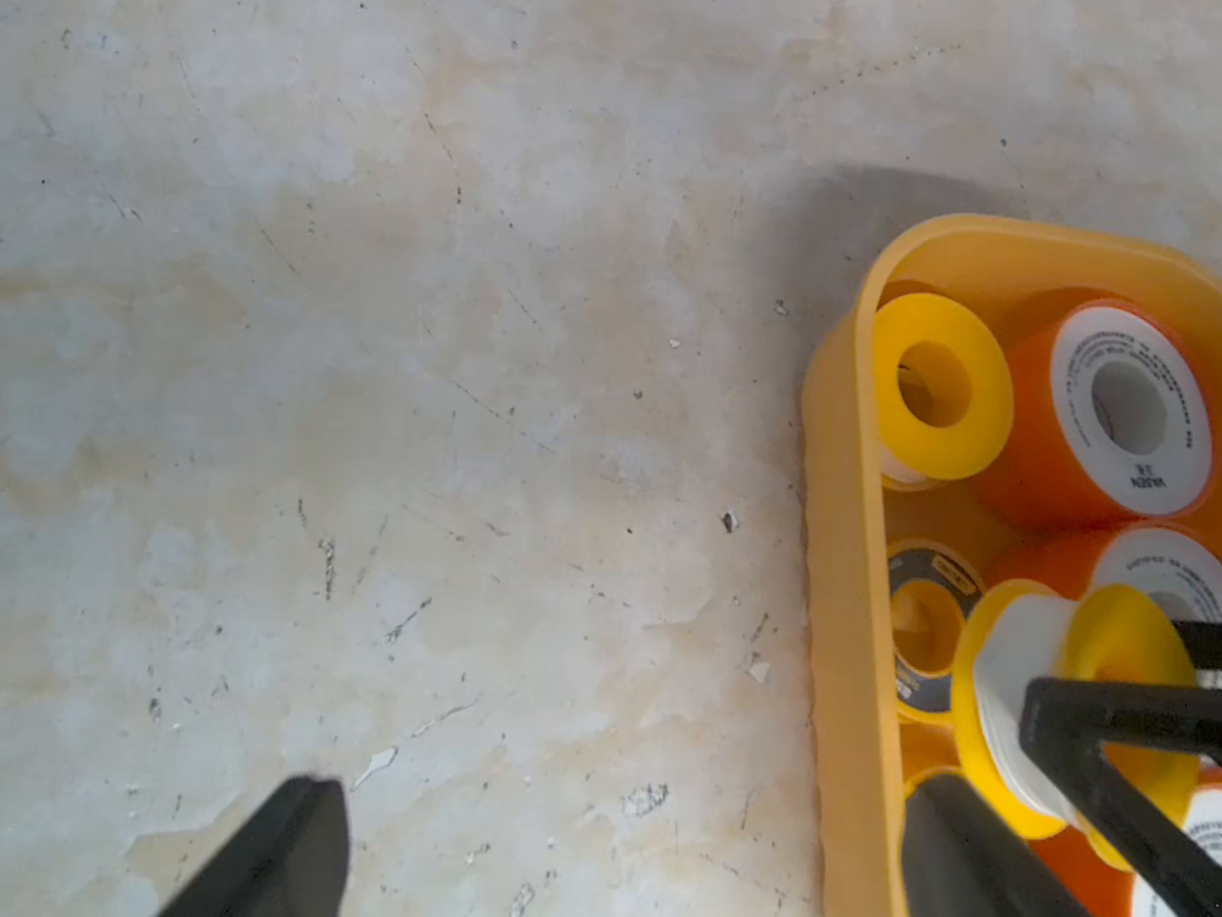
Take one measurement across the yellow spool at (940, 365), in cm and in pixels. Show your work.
Actual span: about 5.7 cm
Edges: (932, 293), (953, 479)
Span in pixels = sqrt((953 - 932)^2 + (479 - 293)^2) = 187 px
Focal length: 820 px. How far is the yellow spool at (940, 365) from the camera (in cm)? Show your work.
Distance = focal length * actual span / span in pixels = 820 * 5.7 / 187 = 25.0 cm
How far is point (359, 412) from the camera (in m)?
0.262
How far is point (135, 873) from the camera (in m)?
0.213
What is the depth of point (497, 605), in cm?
25.5
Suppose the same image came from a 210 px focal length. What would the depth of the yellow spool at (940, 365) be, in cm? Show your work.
Distance = focal length * actual span / span in pixels = 210 * 5.7 / 187 = 6.4 cm
